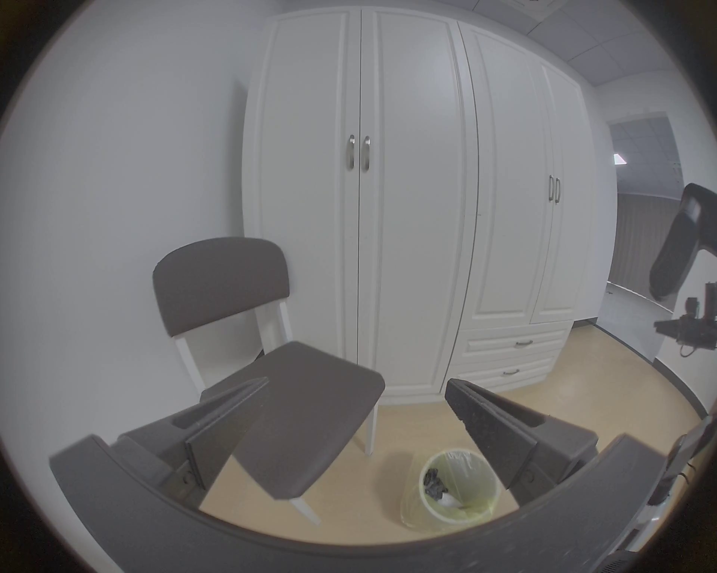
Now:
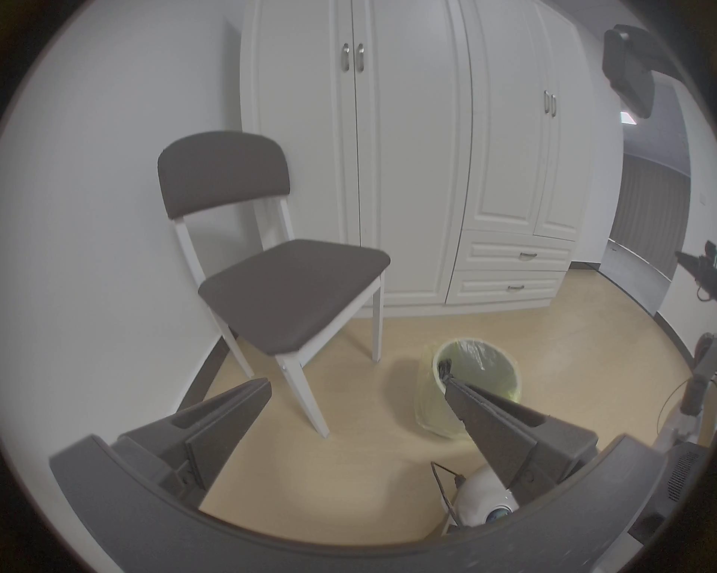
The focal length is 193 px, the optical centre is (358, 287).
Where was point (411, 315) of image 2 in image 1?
[405, 402]
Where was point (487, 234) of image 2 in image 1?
[484, 330]
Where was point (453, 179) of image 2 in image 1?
[452, 284]
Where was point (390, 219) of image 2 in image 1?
[388, 323]
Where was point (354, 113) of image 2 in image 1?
[357, 219]
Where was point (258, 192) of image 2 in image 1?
[257, 301]
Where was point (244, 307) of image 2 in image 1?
[247, 443]
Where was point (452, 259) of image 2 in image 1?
[447, 355]
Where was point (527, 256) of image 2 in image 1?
[522, 344]
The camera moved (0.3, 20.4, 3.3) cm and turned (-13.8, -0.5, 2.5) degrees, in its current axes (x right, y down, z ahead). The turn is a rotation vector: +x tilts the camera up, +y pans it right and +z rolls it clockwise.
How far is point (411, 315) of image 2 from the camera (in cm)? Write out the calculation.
In image 1: (405, 402)
Lens distortion: too large to triangulate
Depth: about 93.4 cm
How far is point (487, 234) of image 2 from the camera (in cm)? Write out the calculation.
In image 1: (484, 330)
Lens distortion: too large to triangulate
Depth: about 69.1 cm
